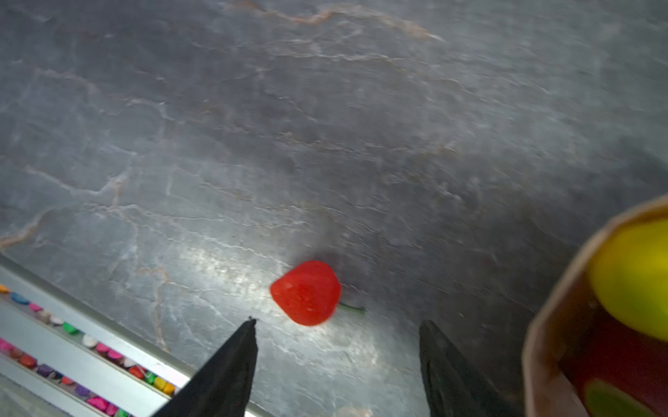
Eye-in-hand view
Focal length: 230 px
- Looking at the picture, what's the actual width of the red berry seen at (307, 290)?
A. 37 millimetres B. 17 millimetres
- A.
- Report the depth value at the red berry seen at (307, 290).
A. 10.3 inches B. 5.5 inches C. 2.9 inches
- B.
